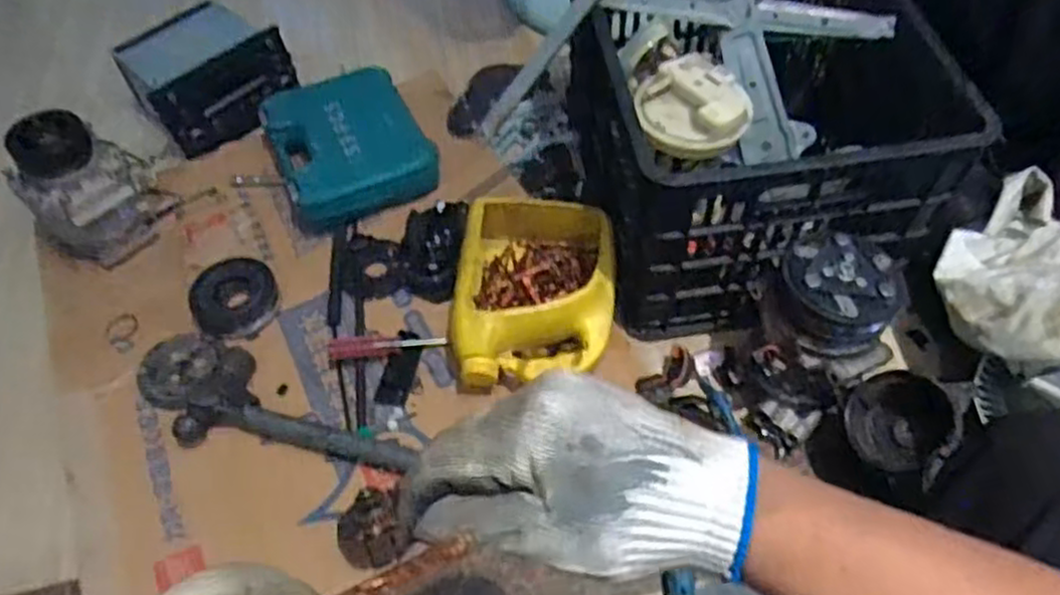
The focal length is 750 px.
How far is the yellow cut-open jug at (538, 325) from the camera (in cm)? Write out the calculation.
Opposite edges: (527, 199), (527, 381)
Physical span ≈ 21.2 cm
Apparent span = 381 - 199 = 182 px
Depth = focal length × physical span / apparent span = 750 × 21.2 / 182 = 87.4 cm
